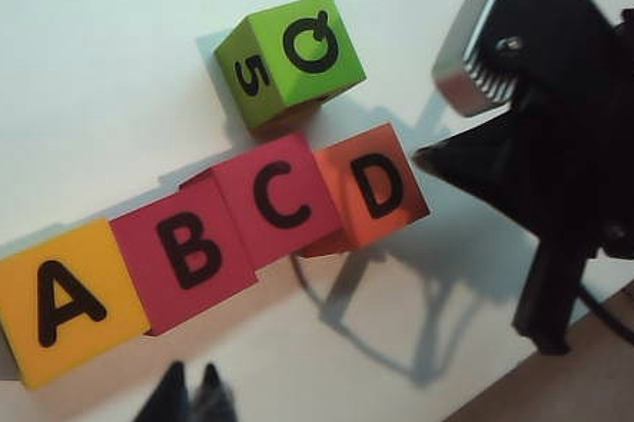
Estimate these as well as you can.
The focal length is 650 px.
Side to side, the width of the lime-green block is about 4.9 cm.
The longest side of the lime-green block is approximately 7.0 cm.
